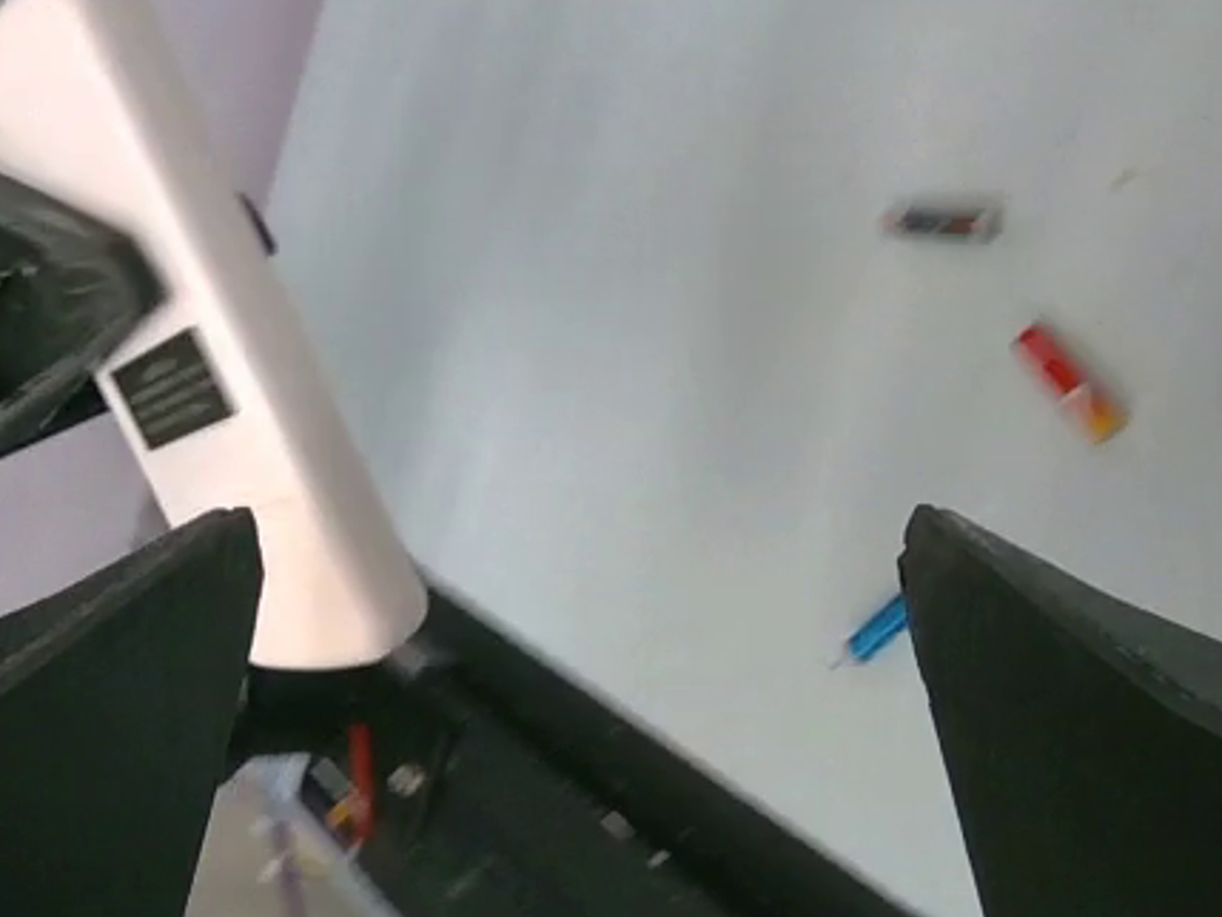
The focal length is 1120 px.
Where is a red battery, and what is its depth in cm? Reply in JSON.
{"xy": [1066, 377], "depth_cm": 34.6}
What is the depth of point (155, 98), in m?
0.185
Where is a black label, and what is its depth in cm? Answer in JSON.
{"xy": [172, 394], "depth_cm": 20.4}
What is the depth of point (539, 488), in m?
0.527
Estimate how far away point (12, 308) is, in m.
0.207
